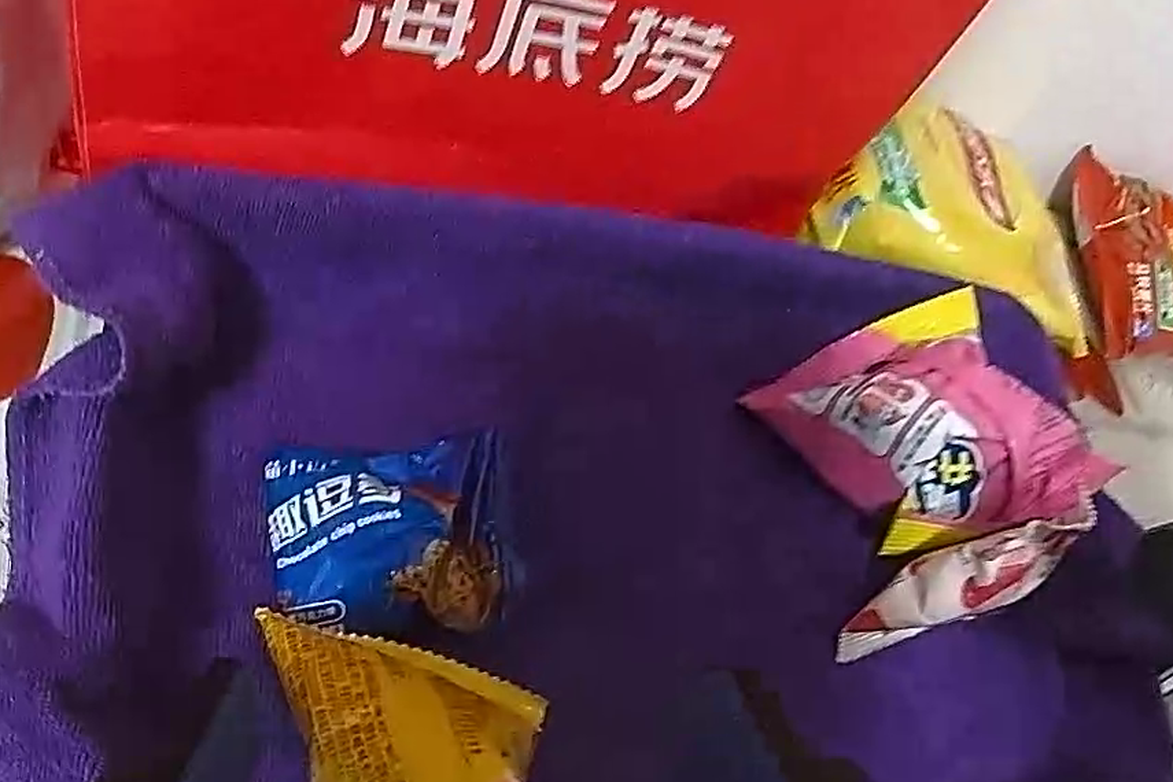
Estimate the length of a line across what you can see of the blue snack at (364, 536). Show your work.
True size: about 5.4 cm
Edge pixels: (269, 541), (497, 531)
Apparent size = sqrt((497 - 269)^2 + (541 - 531)^2) = 228 px
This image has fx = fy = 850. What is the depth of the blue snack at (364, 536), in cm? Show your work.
Depth = focal length * true size / apparent size = 850 * 5.4 / 228 = 20.1 cm
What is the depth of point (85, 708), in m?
0.136
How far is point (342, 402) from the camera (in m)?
0.221
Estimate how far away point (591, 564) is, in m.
0.218
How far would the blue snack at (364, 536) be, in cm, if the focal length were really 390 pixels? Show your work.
Depth = focal length * true size / apparent size = 390 * 5.4 / 228 = 9.2 cm
